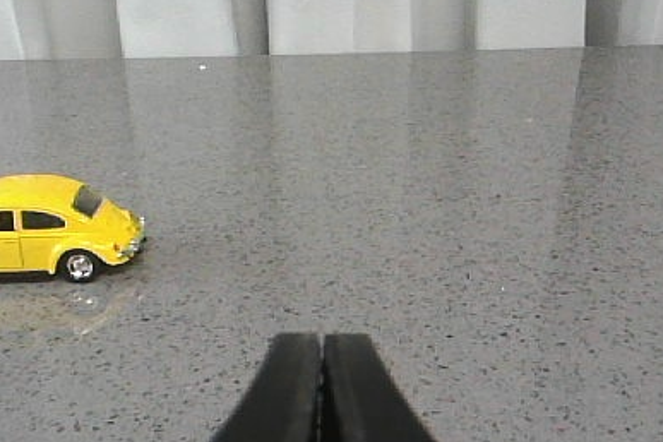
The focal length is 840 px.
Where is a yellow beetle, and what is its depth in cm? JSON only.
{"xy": [45, 223], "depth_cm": 38.3}
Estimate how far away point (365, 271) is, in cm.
39.2
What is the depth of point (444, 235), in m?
0.42
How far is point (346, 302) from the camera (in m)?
0.37
